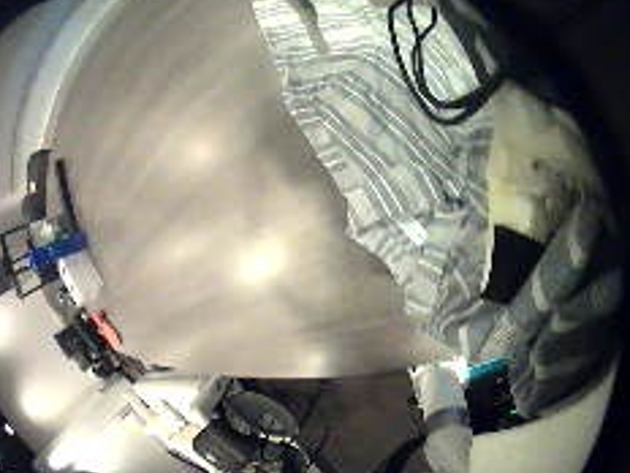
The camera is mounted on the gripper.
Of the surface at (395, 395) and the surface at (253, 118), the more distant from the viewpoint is the surface at (395, 395).
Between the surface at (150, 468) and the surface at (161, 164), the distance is 214.1 in.
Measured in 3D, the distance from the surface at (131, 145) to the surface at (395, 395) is 76.6 in.
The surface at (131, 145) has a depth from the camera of 12.5 in.
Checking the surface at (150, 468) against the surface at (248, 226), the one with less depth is the surface at (248, 226).
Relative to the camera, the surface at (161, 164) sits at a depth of 12.3 in.
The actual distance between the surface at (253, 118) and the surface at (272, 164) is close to 2.9 in.
